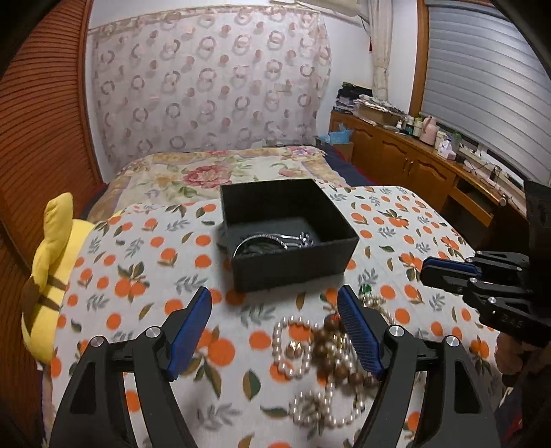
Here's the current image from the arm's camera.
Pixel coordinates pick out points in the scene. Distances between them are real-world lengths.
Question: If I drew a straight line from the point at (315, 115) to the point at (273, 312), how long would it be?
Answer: 2.235 m

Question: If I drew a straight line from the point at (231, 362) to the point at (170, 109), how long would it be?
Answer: 2.047 m

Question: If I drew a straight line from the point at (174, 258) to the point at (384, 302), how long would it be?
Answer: 0.248 m

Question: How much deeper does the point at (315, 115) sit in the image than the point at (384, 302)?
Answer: 1.745 m

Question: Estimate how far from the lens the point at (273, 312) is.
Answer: 0.197 m

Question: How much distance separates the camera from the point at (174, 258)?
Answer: 0.238 m

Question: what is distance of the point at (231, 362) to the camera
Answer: 0.155 m

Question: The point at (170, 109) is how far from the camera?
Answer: 1.506 m

